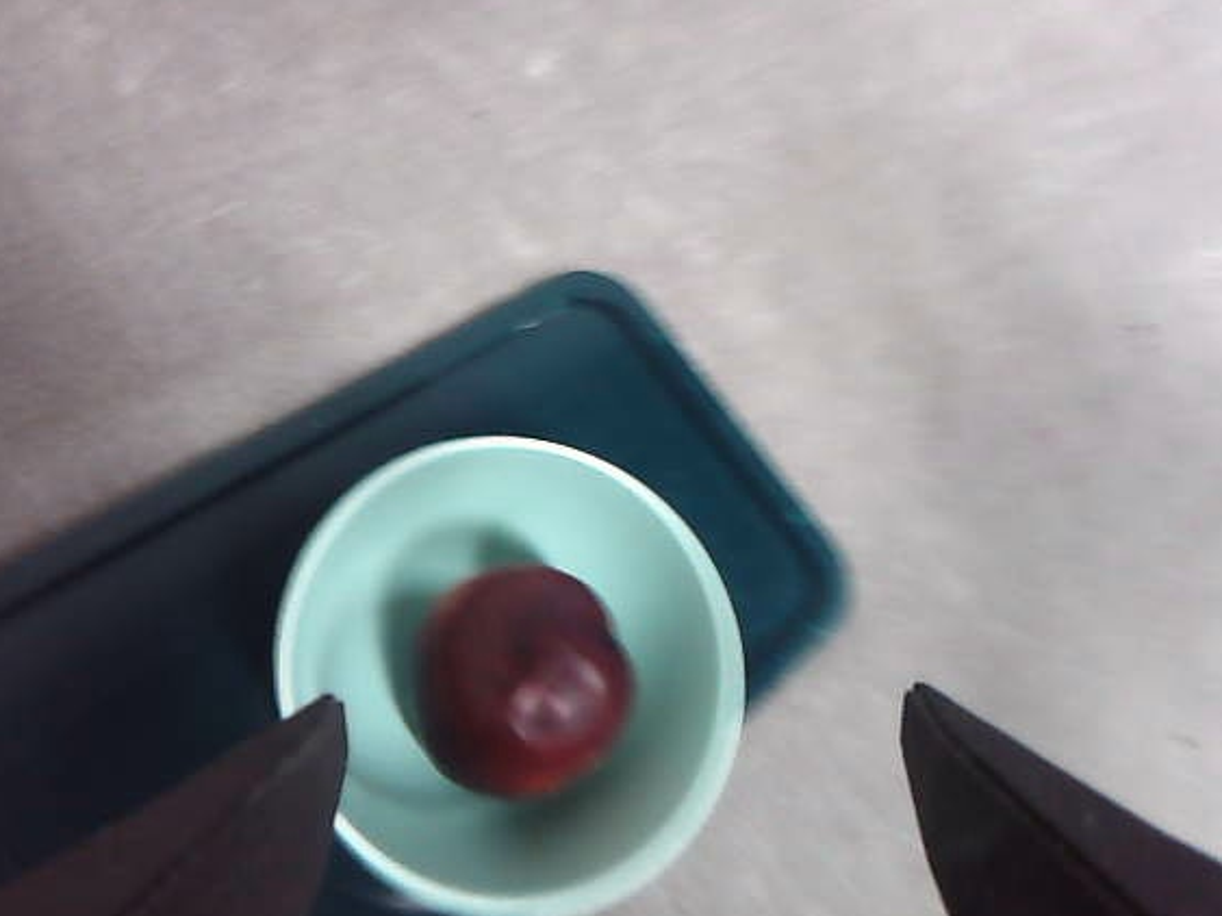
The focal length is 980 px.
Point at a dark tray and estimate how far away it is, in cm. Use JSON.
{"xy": [48, 678], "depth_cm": 26.5}
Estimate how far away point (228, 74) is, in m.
0.35
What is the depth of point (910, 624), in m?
0.37
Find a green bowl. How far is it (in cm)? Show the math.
Location: (667, 830)
Opposite edges: (412, 452), (617, 900)
Apparent span = sqrt((617 - 412)^2 + (900 - 452)^2) = 493 px
Real span: about 12.7 cm
Distance = focal length * real span / apparent span = 980 * 12.7 / 493 = 25.2 cm
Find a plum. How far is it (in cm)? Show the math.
Location: (528, 682)
Opposite edges: (504, 567), (545, 794)
Apparent span = sqrt((545 - 504)^2 + (794 - 567)^2) = 231 px
Real span: about 6.2 cm
Distance = focal length * real span / apparent span = 980 * 6.2 / 231 = 26.3 cm
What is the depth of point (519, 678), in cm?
25.5
